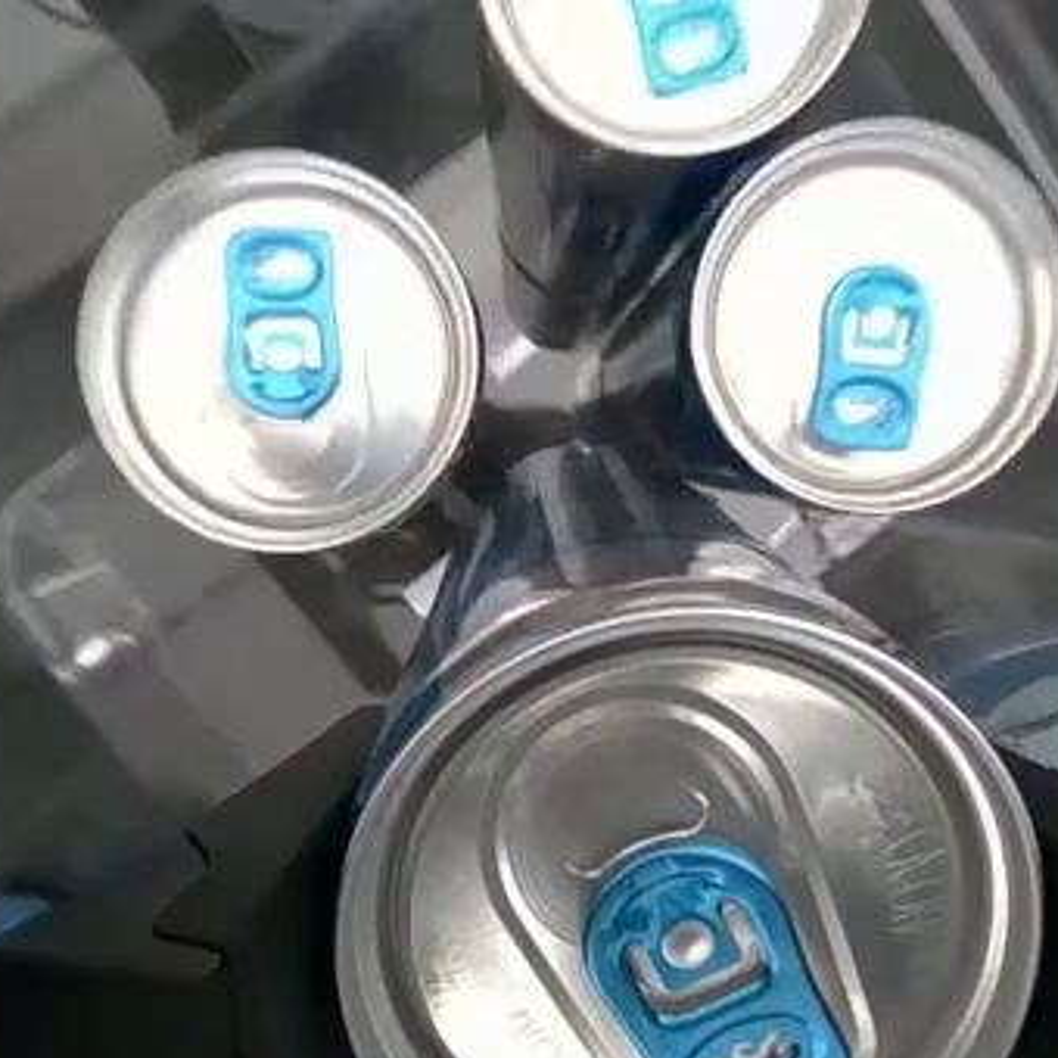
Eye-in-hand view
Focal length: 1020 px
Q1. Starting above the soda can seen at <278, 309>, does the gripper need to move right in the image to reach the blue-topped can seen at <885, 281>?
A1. yes

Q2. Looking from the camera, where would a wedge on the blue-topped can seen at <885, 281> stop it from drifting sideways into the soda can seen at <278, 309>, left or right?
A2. left

